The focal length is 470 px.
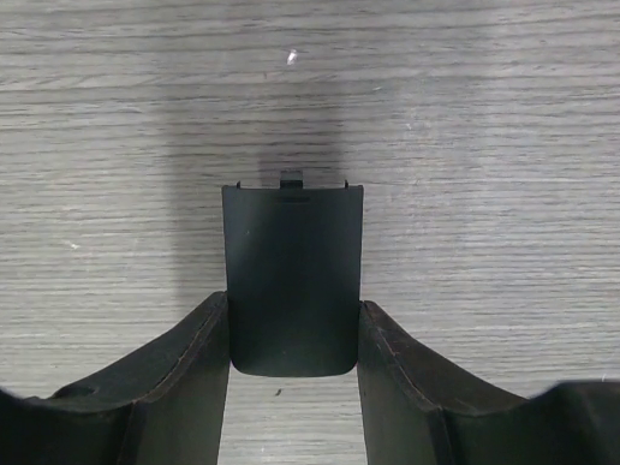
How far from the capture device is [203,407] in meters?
0.103

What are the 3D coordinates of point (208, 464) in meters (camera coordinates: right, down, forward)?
(-0.025, 0.056, 0.111)

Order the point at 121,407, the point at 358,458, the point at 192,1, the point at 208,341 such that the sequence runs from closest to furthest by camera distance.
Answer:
the point at 121,407 → the point at 208,341 → the point at 192,1 → the point at 358,458

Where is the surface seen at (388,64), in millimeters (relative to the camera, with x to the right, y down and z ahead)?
(22, -48, 136)

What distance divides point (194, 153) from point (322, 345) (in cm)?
6.9

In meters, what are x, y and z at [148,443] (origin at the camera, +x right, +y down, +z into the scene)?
(-0.024, 0.031, 0.067)

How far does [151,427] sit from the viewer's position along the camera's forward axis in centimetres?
6.9

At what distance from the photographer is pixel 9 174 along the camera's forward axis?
144mm

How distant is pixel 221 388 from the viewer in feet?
0.421

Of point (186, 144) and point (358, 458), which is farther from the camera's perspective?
point (358, 458)

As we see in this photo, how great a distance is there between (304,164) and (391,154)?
26mm

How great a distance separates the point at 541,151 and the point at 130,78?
124 millimetres

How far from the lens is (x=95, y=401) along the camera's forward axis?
6.6cm

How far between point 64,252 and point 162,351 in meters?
0.077

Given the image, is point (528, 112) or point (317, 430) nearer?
point (528, 112)

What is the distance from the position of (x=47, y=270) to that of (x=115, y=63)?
0.236 ft

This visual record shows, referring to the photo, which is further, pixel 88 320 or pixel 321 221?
pixel 88 320

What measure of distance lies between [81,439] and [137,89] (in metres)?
0.112

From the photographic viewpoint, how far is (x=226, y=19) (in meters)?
0.131

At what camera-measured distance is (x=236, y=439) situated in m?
0.178

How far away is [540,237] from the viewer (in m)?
0.154

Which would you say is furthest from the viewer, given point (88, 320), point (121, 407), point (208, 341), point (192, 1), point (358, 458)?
point (358, 458)

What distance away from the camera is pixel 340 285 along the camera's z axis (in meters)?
0.130
